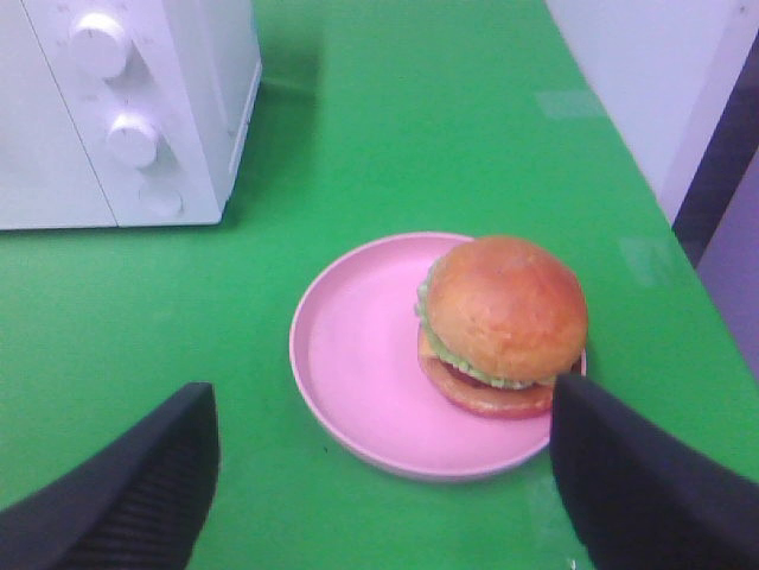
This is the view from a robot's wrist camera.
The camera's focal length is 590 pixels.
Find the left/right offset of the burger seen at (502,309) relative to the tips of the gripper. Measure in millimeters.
right 74 mm

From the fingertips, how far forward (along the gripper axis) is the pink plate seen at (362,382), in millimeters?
262 mm

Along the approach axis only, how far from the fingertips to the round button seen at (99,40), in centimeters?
32.0 cm

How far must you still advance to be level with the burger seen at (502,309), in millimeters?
204 mm

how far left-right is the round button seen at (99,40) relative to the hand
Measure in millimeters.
left 177 mm

